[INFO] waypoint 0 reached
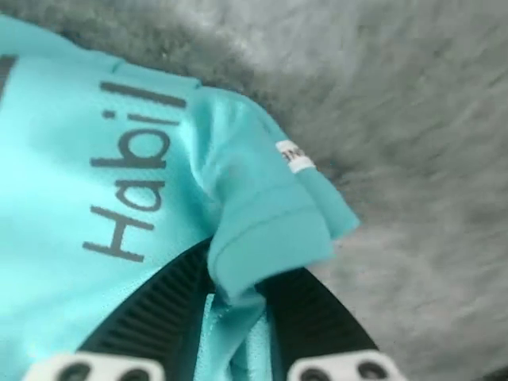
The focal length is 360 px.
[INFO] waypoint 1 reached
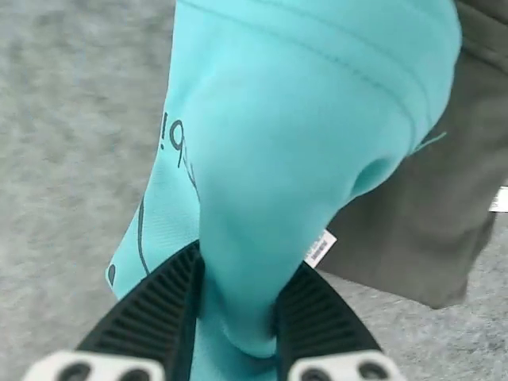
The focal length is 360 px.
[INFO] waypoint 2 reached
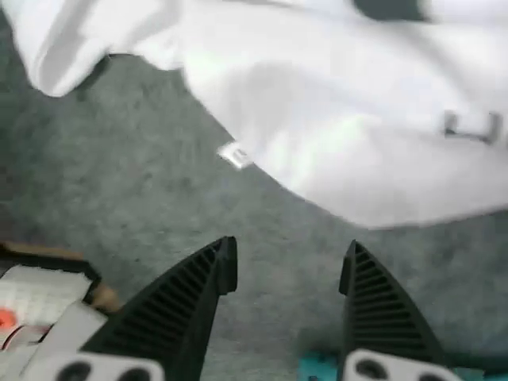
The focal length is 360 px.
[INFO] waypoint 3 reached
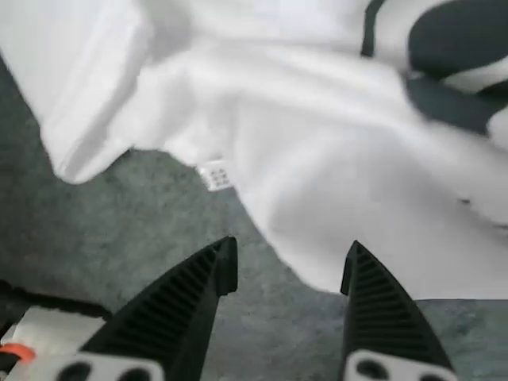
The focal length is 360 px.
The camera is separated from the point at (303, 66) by 12.4 cm.
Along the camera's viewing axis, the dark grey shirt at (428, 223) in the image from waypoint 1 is 21.1 cm out.
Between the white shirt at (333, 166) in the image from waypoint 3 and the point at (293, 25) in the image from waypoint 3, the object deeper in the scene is the white shirt at (333, 166) in the image from waypoint 3.
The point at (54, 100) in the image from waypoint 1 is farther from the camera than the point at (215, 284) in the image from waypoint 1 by 8.7 cm.
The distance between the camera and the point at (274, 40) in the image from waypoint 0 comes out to 9.0 cm.
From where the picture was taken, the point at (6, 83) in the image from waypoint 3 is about 14.6 cm away.
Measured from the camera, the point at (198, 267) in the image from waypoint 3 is 11.2 cm away.
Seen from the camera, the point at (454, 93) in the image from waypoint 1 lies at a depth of 18.9 cm.
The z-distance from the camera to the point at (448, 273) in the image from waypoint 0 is 13.0 cm.
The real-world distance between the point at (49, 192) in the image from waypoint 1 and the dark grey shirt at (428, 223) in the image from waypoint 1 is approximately 22.7 cm.
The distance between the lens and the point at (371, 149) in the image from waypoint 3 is 13.9 cm.
